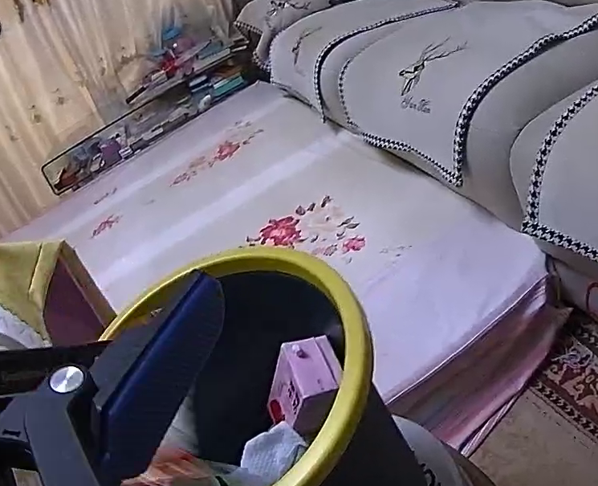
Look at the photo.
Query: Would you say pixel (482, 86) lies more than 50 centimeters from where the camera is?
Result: yes
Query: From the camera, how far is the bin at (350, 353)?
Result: The bin at (350, 353) sits about 27.0 centimeters away.
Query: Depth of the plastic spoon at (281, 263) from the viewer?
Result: I can't tell, because I don't see any plastic spoon.
